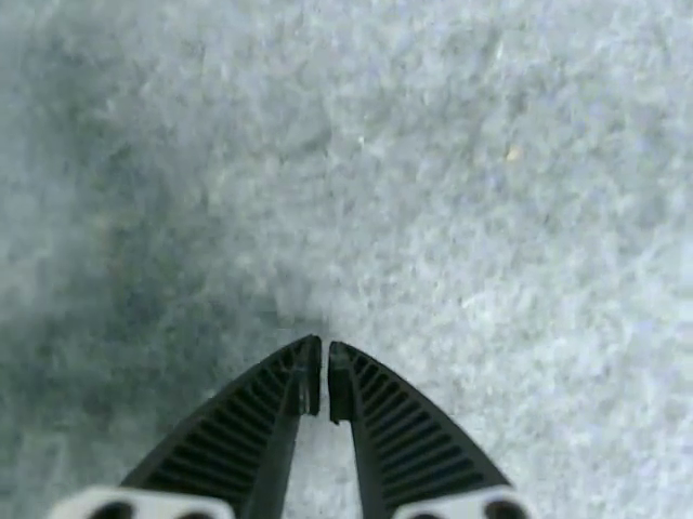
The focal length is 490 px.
Input: How far is it from the point at <330, 143> over to the point at <522, 404>, in cm?
Output: 9.2
Input: i need the depth for the point at <172, 317>
I need it in cm.
Output: 13.6
Input: Is the point at <522, 404> at less than 19 centimetres from the camera? Yes or no?
Output: Yes
Input: How far does the point at <485, 426> lie from the point of view of this shot, in cm?
Output: 13.4
Input: How distant is the point at <172, 317> from the point at <309, 209>, in cm?
Output: 4.9
